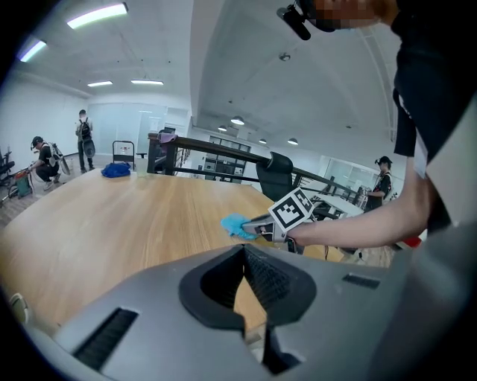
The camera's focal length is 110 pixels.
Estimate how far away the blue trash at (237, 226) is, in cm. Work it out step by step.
Real span ≈ 8.6 cm
Edge pixels: (231, 214), (243, 238)
Span in the image = √((243 - 231)² + (238 - 214)²) = 27 px
Distance = focal length · real span / span in the image = 110 · 8.6 / 27 = 35.0 cm
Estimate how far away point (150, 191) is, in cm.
43.9
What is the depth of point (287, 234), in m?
0.259
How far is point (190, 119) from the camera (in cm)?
431.3
